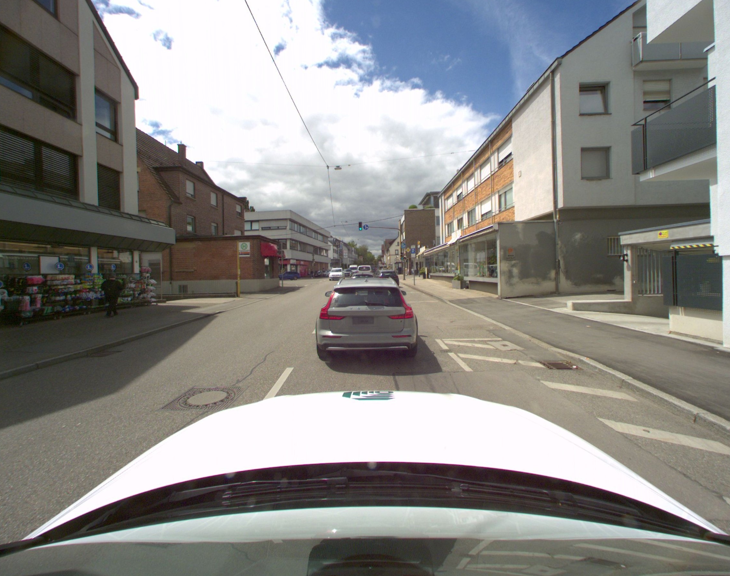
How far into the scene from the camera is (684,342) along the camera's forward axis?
5955 mm

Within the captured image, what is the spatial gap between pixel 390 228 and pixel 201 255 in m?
19.4

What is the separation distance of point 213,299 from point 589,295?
19.1 metres

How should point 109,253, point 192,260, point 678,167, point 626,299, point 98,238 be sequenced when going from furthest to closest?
point 192,260, point 109,253, point 98,238, point 626,299, point 678,167

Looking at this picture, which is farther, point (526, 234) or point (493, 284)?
point (493, 284)

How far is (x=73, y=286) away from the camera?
1100cm

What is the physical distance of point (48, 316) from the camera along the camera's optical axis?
1021cm

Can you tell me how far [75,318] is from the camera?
35.0ft

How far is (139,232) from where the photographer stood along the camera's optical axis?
1314 centimetres

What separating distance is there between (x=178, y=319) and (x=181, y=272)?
48.0 ft

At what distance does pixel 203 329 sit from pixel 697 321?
1195cm

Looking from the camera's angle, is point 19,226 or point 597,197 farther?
point 597,197

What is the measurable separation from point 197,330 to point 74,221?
5.87 m

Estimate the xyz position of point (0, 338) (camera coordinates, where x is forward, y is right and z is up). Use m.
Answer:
(7.76, -9.03, -1.21)

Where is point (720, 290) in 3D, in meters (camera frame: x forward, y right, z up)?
(5.43, 6.14, -0.04)

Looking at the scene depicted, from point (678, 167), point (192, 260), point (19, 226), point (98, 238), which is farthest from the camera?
point (192, 260)

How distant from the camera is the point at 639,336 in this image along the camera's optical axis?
21.4 ft

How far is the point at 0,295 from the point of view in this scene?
836cm

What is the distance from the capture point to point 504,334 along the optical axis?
762 centimetres

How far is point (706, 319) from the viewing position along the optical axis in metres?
5.92

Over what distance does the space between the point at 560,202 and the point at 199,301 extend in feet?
60.4

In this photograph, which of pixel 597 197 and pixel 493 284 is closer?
pixel 597 197

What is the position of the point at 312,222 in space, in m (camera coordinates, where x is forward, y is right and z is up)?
(70.08, -11.92, 14.71)
